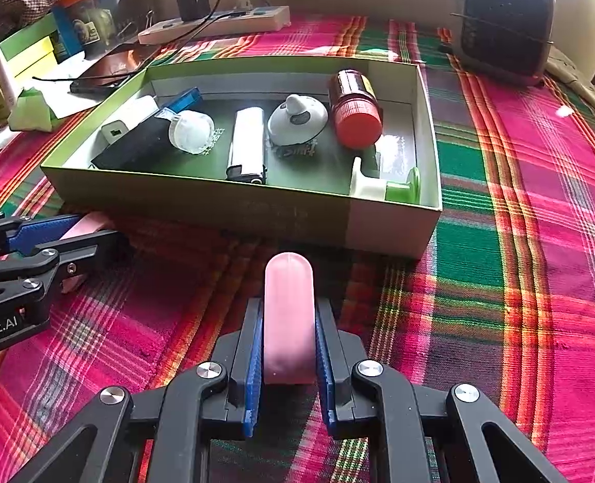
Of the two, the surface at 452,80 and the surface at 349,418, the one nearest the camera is the surface at 349,418.
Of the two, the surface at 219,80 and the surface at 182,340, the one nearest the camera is the surface at 182,340.
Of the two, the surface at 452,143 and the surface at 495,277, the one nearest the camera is the surface at 495,277.
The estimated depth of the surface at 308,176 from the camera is 17.9 cm.
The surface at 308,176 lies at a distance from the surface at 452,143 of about 10.8 cm.
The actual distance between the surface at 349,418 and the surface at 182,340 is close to 8.6 cm.
